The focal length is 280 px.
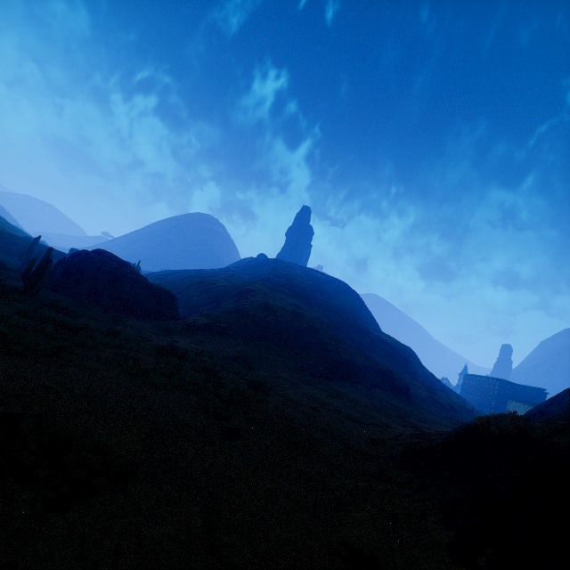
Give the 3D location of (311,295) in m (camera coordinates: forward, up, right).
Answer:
(62.16, -2.23, 5.73)

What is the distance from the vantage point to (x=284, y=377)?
1981cm

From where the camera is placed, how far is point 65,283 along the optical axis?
2389cm

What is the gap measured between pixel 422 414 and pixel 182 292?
43.5 metres

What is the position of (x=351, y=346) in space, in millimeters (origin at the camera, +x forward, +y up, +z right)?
(42438, -9217, 9880)

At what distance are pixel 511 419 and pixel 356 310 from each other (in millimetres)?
62292

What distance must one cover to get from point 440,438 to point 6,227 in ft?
311

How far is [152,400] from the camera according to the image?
718 centimetres

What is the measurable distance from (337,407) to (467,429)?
8.58m

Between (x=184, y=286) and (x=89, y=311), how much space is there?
131 feet

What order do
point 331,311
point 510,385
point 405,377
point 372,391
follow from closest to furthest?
point 372,391 → point 405,377 → point 331,311 → point 510,385

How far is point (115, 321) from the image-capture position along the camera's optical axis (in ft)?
58.5

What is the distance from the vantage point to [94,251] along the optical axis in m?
27.4

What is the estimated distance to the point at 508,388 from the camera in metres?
74.3

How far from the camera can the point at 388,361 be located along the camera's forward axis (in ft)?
170

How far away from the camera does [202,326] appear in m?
26.0

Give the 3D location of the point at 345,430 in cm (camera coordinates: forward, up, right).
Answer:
(1091, -558, 230)

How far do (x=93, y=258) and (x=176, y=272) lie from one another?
49220 millimetres

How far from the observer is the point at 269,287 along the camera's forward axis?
183 ft

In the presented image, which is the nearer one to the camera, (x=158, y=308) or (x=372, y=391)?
(x=158, y=308)

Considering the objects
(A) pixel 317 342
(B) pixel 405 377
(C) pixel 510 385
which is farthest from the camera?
(C) pixel 510 385

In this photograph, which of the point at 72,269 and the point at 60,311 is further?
the point at 72,269

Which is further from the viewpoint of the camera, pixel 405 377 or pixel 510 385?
pixel 510 385
